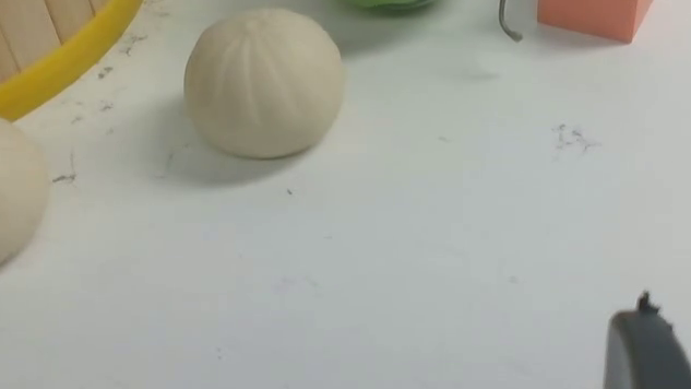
in the picture how much farther away the spot at column 338, row 25 is than the spot at column 423, row 250
Use inches. Round it. Answer in a sentence.
=> The depth gap between the spot at column 423, row 250 and the farther spot at column 338, row 25 is 3 inches.
What's the range from the camera to the spot at column 454, row 44 in inches? Round it. Answer in a sentence.
=> The photo places the spot at column 454, row 44 at a depth of 14 inches.
Estimate depth: the spot at column 21, row 3. Use inches. Round it. Answer in a sentence.
=> The camera depth at the spot at column 21, row 3 is 13 inches.
What's the camera-distance offset of the spot at column 478, row 283 beyond the spot at column 617, row 378 in inches? Round it. Answer in a sentence.
=> The depth offset of the spot at column 478, row 283 relative to the spot at column 617, row 378 is 7 inches.
Estimate the distance between the camera and the spot at column 531, row 326. Use inches. Round it. Answer in a sentence.
=> From where the picture was taken, the spot at column 531, row 326 is about 10 inches away.
Between the spot at column 338, row 25 and the spot at column 617, row 378, how far is it in inches? Round it. Answer in a sentence.
=> A straight line from the spot at column 617, row 378 to the spot at column 338, row 25 would be 11 inches long.
What's the distance between the spot at column 531, row 326 and the spot at column 21, row 3 in inches? Round it. Answer in a sentence.
=> The spot at column 531, row 326 and the spot at column 21, row 3 sit about 8 inches from each other.
